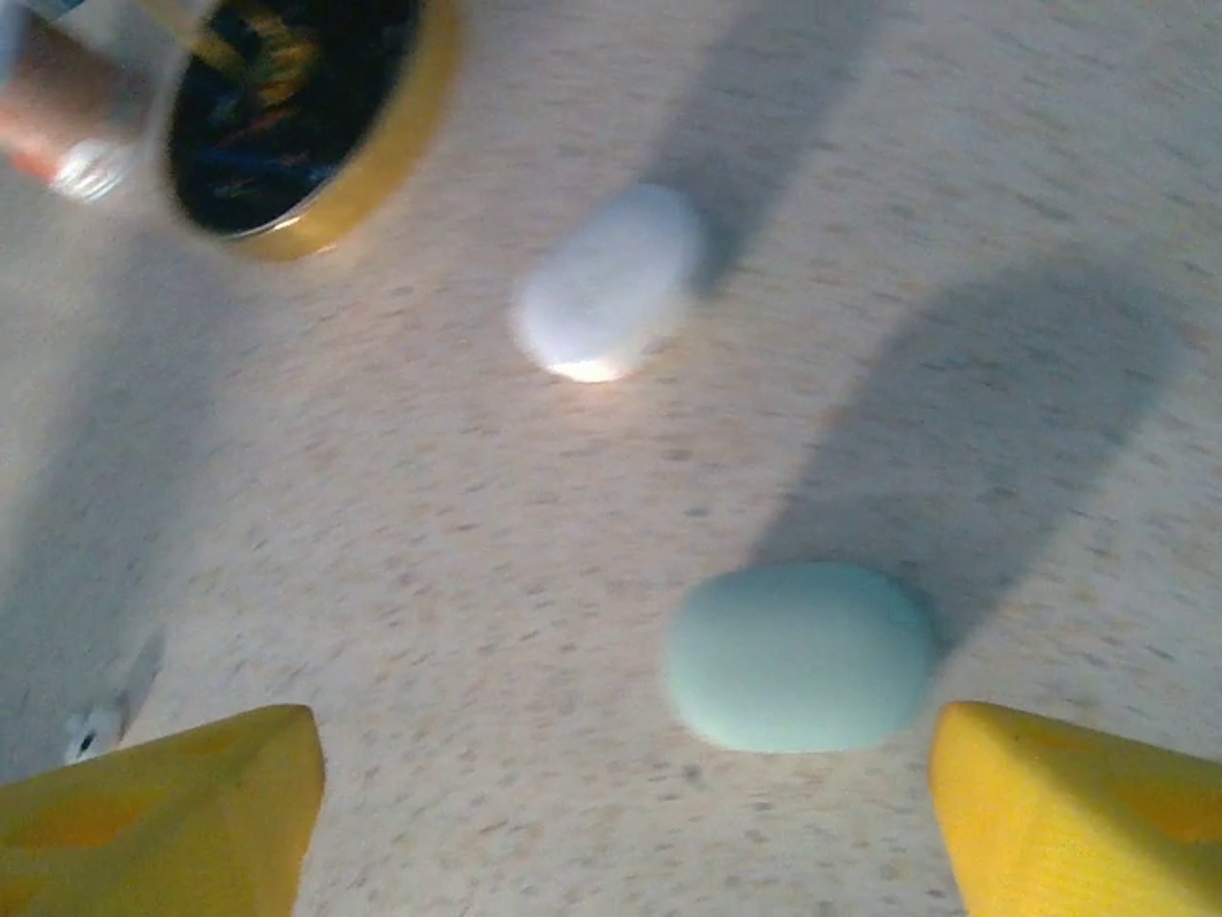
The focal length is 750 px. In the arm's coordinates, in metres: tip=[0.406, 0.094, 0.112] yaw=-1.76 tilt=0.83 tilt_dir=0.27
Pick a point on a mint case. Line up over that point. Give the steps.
Mint case: at (800, 656)
Where the gripper would land: (781, 713)
Gap right in the image ≈ 0.006 m
Gap up in the image ≈ 0.012 m
Image right, in the arm's axes = (cos(yaw), sin(yaw)) = (cos(-1.76), sin(-1.76)) = (-0.188, -0.982)
Image up, in the arm's axes = (-sin(yaw), cos(yaw)) = (0.982, -0.188)
Move = gap right * image right + gap up * image up = 0.006 * (-0.188, -0.982) + 0.012 * (0.982, -0.188) = (0.011, -0.008) m
Target = tip + move = (0.406, 0.094) + (0.011, -0.008) = (0.417, 0.086) m
Length of the move = sqrt(0.011^2 + (-0.008)^2) = 0.014 m
Already lined up (within 0.02 m)? 0.014 < 0.02, so yes
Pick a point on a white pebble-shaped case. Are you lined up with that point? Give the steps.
White pebble-shaped case: at (608, 281)
Where the gripper would land: (781, 713)
Gap right in the image ≈ -0.039 m
Gap up in the image ≈ 0.111 m
Image right, in the arm's axes = (cos(yaw), sin(yaw)) = (cos(-1.76), sin(-1.76)) = (-0.188, -0.982)
Image up, in the arm's axes = (-sin(yaw), cos(yaw)) = (0.982, -0.188)
Move = gap right * image right + gap up * image up = -0.039 * (-0.188, -0.982) + 0.111 * (0.982, -0.188) = (0.116, 0.017) m
Target = tip + move = (0.406, 0.094) + (0.116, 0.017) = (0.522, 0.111) m
Length of the move = sqrt(0.116^2 + 0.017^2) = 0.117 m
Lined up (within 0.02 m)? 0.117 >= 0.02, so no
